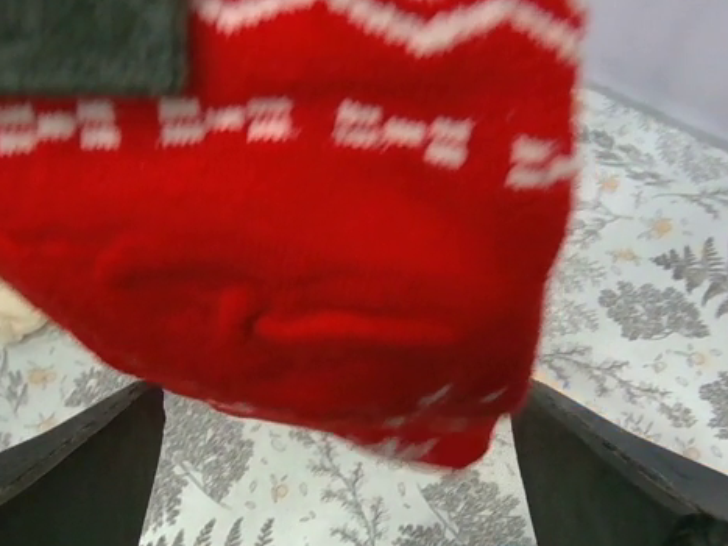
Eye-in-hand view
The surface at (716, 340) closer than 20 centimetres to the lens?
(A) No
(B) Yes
(A)

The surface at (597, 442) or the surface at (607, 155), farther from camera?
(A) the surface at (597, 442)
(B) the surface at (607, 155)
(B)

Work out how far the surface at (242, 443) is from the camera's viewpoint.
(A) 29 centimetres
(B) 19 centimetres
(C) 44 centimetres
(C)

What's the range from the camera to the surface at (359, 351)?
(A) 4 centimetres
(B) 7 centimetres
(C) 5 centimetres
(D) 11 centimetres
(B)

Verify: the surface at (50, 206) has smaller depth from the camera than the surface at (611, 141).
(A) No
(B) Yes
(B)

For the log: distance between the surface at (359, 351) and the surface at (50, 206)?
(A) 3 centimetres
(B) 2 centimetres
(A)

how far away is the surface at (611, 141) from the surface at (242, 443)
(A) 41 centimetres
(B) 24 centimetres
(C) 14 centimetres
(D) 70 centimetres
(A)

